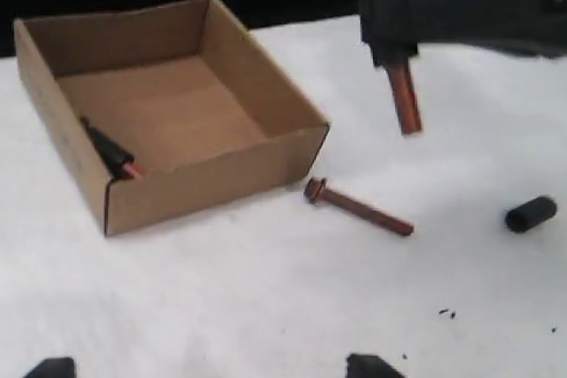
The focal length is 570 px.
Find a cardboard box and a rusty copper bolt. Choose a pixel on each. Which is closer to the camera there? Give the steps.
Cardboard box: pixel (173, 79), depth ≈ 42.6 cm
Rusty copper bolt: pixel (317, 191), depth ≈ 37.6 cm
Compare the depths: 37.6 < 42.6
Closer: rusty copper bolt
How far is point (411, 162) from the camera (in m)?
0.426
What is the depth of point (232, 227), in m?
0.359
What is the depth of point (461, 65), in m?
0.516
